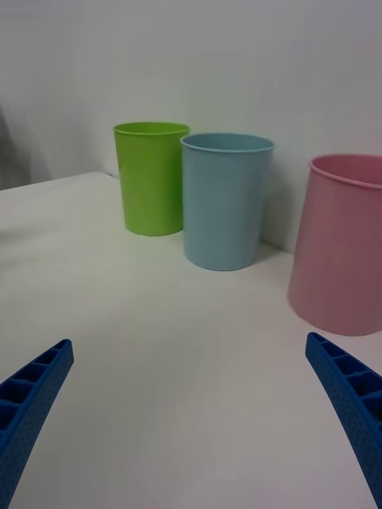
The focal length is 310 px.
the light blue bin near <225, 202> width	14.1 cm.
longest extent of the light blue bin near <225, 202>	26.6 cm.
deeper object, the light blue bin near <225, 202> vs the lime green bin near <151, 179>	The lime green bin.
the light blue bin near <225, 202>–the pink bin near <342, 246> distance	19.9 cm.
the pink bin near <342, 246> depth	38.9 cm.
